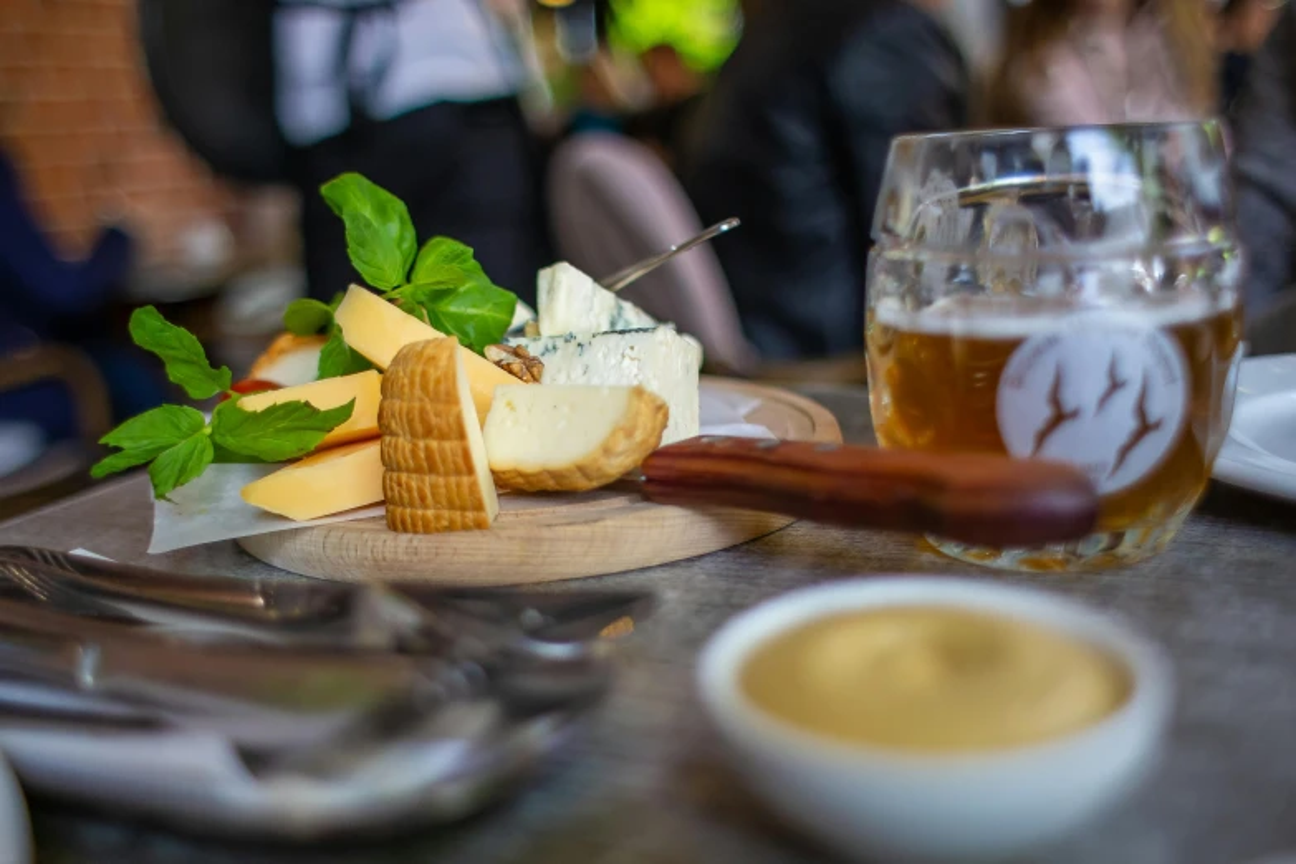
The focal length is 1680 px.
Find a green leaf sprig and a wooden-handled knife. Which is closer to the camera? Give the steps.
Green leaf sprig: pixel (199, 436), depth ≈ 50.2 cm
Wooden-handled knife: pixel (881, 489), depth ≈ 41.9 cm
Compare the depths: 41.9 < 50.2
Closer: wooden-handled knife
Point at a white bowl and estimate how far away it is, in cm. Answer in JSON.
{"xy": [937, 782], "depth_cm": 32.3}
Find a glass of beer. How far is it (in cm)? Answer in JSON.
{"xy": [1061, 316], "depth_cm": 43.5}
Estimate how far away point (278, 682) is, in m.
0.37
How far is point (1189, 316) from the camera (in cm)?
43.7
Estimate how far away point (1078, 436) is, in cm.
43.8
